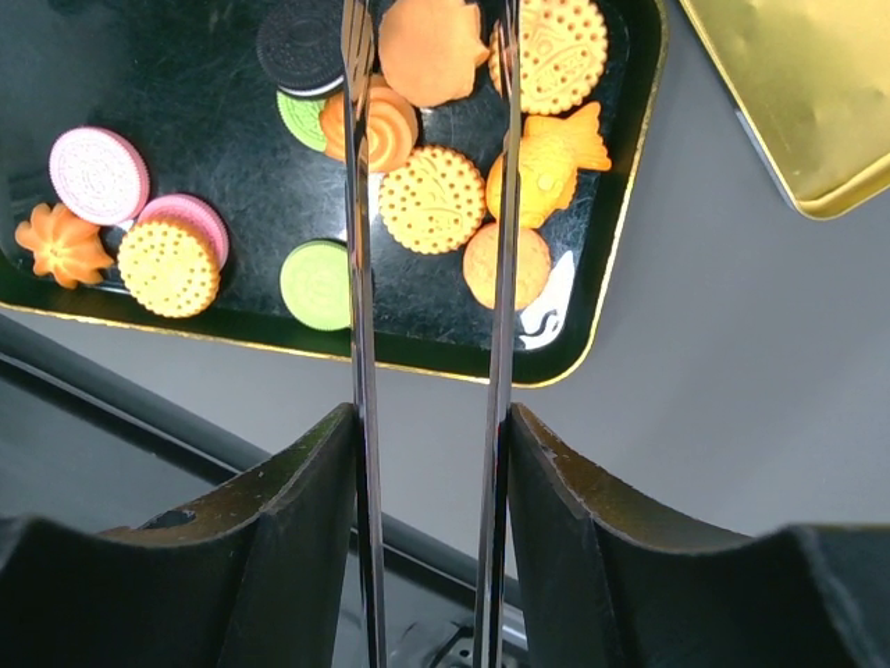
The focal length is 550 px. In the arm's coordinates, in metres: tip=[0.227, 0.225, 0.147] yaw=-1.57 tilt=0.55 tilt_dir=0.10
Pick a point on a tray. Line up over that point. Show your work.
Tray: pixel (164, 73)
Where the gripper would land: (449, 294)
Gap right in the picture: about -0.130 m
Gap up in the picture: about 0.100 m
Picture right, in the arm's axes = (cos(yaw), sin(yaw)) = (cos(-1.57), sin(-1.57)) = (0.001, -1.000)
Picture up, in the arm's axes = (-sin(yaw), cos(yaw)) = (1.000, 0.001)
Move = gap right * picture right + gap up * picture up = -0.130 * (0.001, -1.000) + 0.100 * (1.000, 0.001) = (0.100, 0.130) m
New position = tip + move = (0.227, 0.225) + (0.100, 0.130) = (0.327, 0.355) m
Length of the move = sqrt(0.100^2 + 0.130^2) = 0.164 m
Lined up already (within 0.02 m)? 0.164 >= 0.02, so no
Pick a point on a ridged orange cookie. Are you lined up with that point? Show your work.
Ridged orange cookie: pixel (563, 41)
Where the gripper would land: (449, 294)
Gap right in the picture: about 0.045 m
Gap up in the picture: about 0.111 m
Picture right, in the arm's axes = (cos(yaw), sin(yaw)) = (cos(-1.57), sin(-1.57)) = (0.001, -1.000)
Picture up, in the arm's axes = (-sin(yaw), cos(yaw)) = (1.000, 0.001)
Move = gap right * picture right + gap up * picture up = 0.045 * (0.001, -1.000) + 0.111 * (1.000, 0.001) = (0.111, -0.045) m
New position = tip + move = (0.227, 0.225) + (0.111, -0.045) = (0.338, 0.180) m
Length of the move = sqrt(0.111^2 + (-0.045)^2) = 0.120 m
Lined up (within 0.02 m)? 0.120 >= 0.02, so no
